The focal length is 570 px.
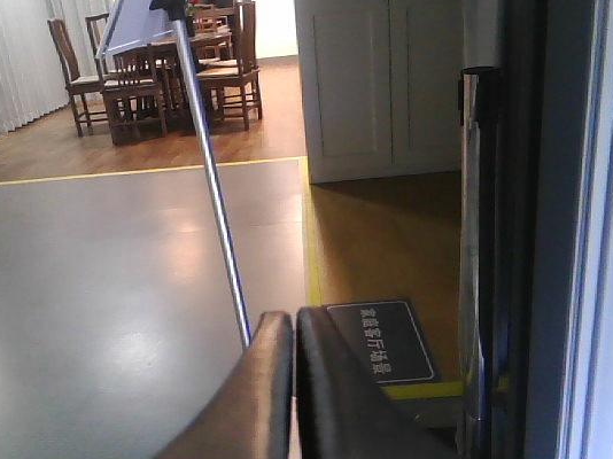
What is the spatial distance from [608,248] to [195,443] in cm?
47.4

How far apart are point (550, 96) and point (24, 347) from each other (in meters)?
1.95

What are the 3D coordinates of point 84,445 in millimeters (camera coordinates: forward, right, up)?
(1487, -572, -556)

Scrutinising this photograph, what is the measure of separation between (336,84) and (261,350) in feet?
9.96

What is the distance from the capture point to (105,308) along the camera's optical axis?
2151 mm

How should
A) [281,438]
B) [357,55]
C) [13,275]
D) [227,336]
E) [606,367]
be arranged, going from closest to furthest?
[281,438] < [606,367] < [227,336] < [13,275] < [357,55]

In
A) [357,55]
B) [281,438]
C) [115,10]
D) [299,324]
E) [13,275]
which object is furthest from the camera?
[357,55]

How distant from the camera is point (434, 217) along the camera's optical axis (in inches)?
103.97

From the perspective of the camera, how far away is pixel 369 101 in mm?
3071

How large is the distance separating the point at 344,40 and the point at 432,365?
1.88 m

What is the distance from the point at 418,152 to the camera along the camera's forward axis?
10.497ft

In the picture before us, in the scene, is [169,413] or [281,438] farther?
[169,413]

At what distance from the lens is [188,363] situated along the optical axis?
177.4 centimetres

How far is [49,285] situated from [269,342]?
2.52 m

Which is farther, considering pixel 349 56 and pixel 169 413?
pixel 349 56

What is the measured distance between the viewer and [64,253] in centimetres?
266.9

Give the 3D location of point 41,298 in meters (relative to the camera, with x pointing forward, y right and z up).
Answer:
(2.268, -1.055, -0.276)

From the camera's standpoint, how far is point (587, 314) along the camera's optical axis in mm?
491

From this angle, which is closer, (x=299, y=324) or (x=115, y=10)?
(x=299, y=324)

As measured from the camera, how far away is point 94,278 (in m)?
2.40

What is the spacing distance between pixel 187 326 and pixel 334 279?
1.891 feet

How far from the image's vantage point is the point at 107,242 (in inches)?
108.03

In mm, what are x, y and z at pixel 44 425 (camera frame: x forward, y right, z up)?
(1572, -716, -534)
